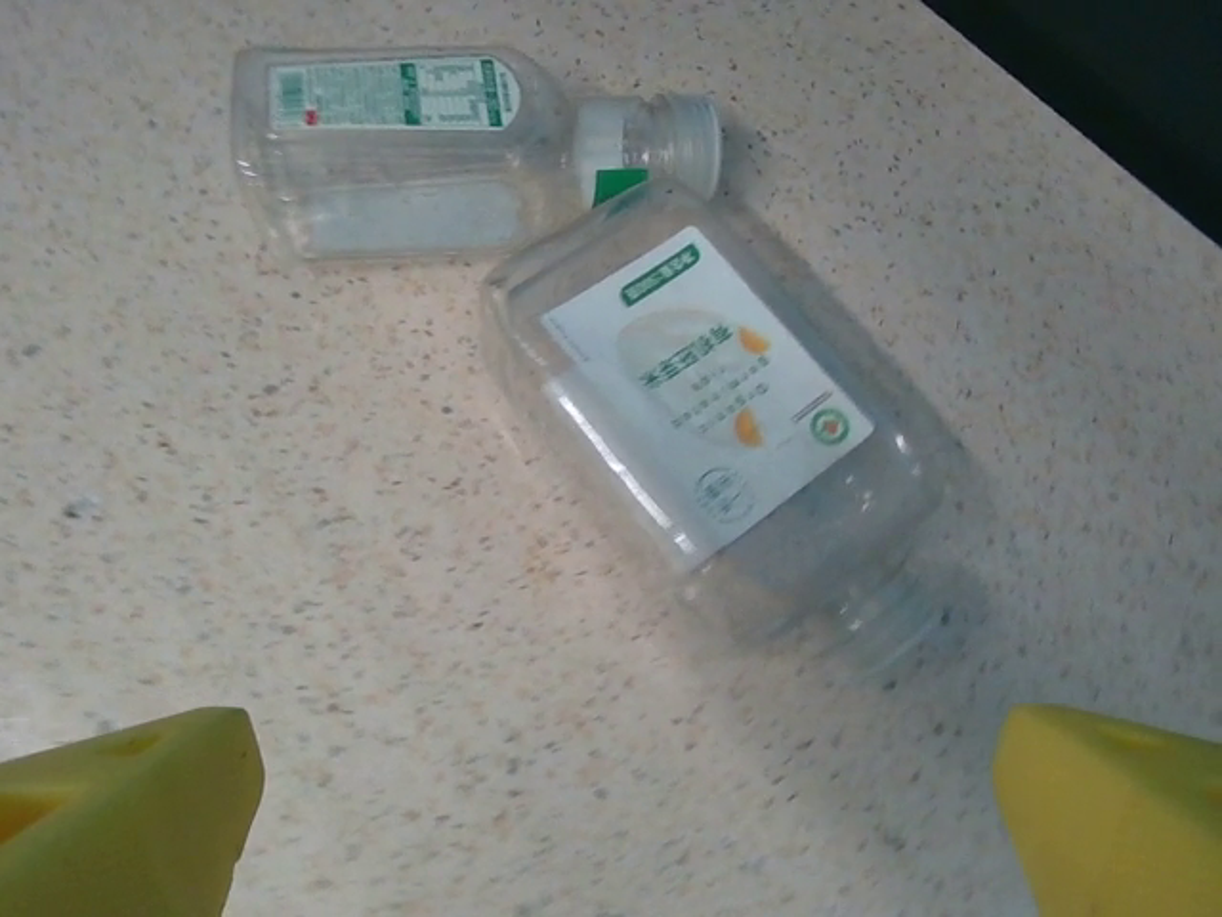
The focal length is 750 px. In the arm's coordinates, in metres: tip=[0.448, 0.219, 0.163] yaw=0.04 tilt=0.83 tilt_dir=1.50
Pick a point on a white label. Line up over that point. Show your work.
White label: pixel (715, 415)
Where the gripper would land: (569, 747)
Offset right in the image ≈ 0.039 m
Offset up in the image ≈ 0.090 m
Image right, in the arm's axes = (cos(yaw), sin(yaw)) = (cos(0.04), sin(0.04)) = (0.999, 0.040)
Image up, in the arm's axes = (-sin(yaw), cos(yaw)) = (-0.040, 0.999)
Move = offset right * image right + offset up * image up = 0.039 * (0.999, 0.040) + 0.090 * (-0.040, 0.999) = (0.035, 0.091) m
Target = tip + move = (0.448, 0.219) + (0.035, 0.091) = (0.483, 0.310) m
Length of the move = sqrt(0.035^2 + 0.091^2) = 0.097 m
Already lined up (within 0.02 m)? 0.097 >= 0.02, so no
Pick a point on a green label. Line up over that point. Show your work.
Green label: pixel (680, 262)
Where the gripper would land: (569, 747)
Offset right in the image ≈ 0.030 m
Offset up in the image ≈ 0.140 m
Image right, in the arm's axes = (cos(yaw), sin(yaw)) = (cos(0.04), sin(0.04)) = (0.999, 0.040)
Image up, in the arm's axes = (-sin(yaw), cos(yaw)) = (-0.040, 0.999)
Move = offset right * image right + offset up * image up = 0.030 * (0.999, 0.040) + 0.140 * (-0.040, 0.999) = (0.024, 0.141) m
Target = tip + move = (0.448, 0.219) + (0.024, 0.141) = (0.472, 0.360) m
Length of the move = sqrt(0.024^2 + 0.141^2) = 0.143 m
Already lined up (within 0.02 m)? 0.143 >= 0.02, so no
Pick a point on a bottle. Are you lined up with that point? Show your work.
Bottle: pixel (409, 151)
Where the gripper would land: (569, 747)
Offset right in the image ≈ -0.055 m
Offset up in the image ≈ 0.174 m
Image right, in the arm's axes = (cos(yaw), sin(yaw)) = (cos(0.04), sin(0.04)) = (0.999, 0.040)
Image up, in the arm's axes = (-sin(yaw), cos(yaw)) = (-0.040, 0.999)
Move = offset right * image right + offset up * image up = -0.055 * (0.999, 0.040) + 0.174 * (-0.040, 0.999) = (-0.062, 0.172) m
Target = tip + move = (0.448, 0.219) + (-0.062, 0.172) = (0.386, 0.391) m
Length of the move = sqrt((-0.062)^2 + 0.172^2) = 0.183 m
Lined up (within 0.02 m)? 0.183 >= 0.02, so no
